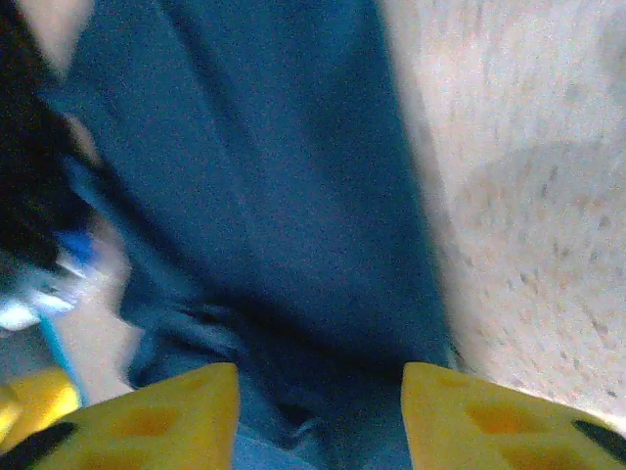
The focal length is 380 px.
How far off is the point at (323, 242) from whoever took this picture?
Estimated at 16 cm.

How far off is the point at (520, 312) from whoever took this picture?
Estimated at 12 cm.

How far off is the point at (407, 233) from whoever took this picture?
Estimated at 14 cm.

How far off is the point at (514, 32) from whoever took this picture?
Estimated at 10 cm.

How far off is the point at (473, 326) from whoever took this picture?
Estimated at 14 cm.

